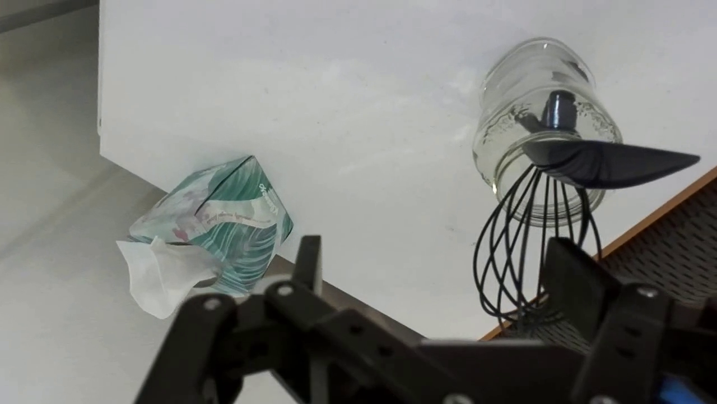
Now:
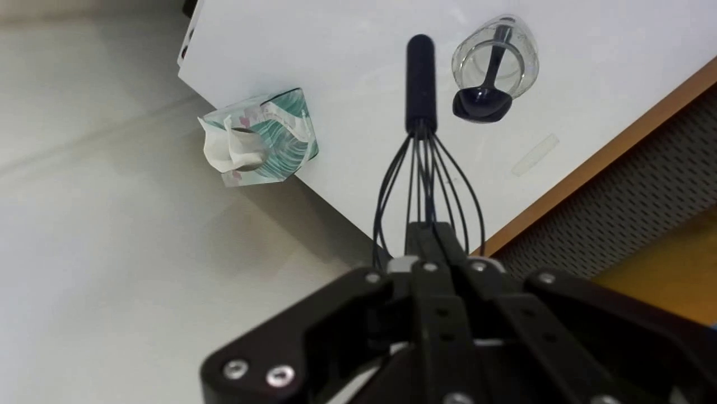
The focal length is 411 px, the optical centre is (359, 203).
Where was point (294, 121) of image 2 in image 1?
[251, 207]
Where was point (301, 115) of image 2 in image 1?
[260, 193]
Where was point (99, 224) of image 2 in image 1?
[46, 357]
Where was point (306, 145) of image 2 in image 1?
[273, 228]
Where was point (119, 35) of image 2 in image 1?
[40, 91]
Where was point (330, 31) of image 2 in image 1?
[273, 82]
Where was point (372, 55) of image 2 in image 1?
[336, 106]
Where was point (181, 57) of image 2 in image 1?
[99, 126]
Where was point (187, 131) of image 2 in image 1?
[142, 196]
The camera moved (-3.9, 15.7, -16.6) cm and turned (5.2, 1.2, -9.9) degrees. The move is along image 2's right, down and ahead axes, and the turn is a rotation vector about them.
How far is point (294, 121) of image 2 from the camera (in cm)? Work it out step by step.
Match in image 1: (251, 207)
Lens distortion: small
Without the rotation = (251, 207) rotated by (-5.2, -1.2, 9.9) degrees = (239, 225)
Shift in y = 225 - 121 = 104 px
Pixels from centre = 225 - 203 = 22 px
Depth = (focal length × move down - pixels from centre × move ahead) / shift = (411 × 15.7 - 22 × (-16.6)) / 104 = (6452.7 - (-365.2)) / 104 = 6817.9 / 104 = 65.6 cm
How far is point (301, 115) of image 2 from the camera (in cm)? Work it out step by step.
Match in image 1: (260, 193)
Lens distortion: small
Without the rotation = (260, 193) rotated by (-5.2, -1.2, 9.9) degrees = (251, 212)
Shift in y = 212 - 115 = 97 px
Pixels from centre = 212 - 203 = 9 px
Depth = (focal length × move down - pixels from centre × move ahead) / shift = (411 × 15.7 - 9 × (-16.6)) / 97 = (6452.7 - (-149.4)) / 97 = 6602.1 / 97 = 68.1 cm
